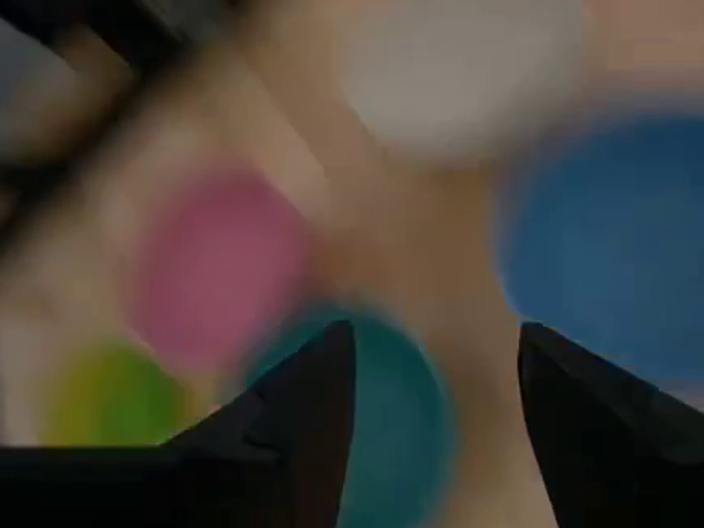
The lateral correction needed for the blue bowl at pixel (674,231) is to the right.
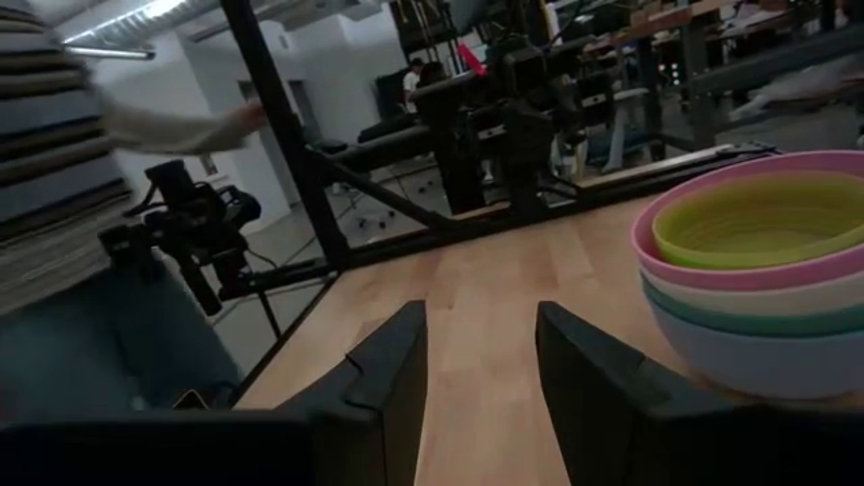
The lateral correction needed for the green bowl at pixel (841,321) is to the right.
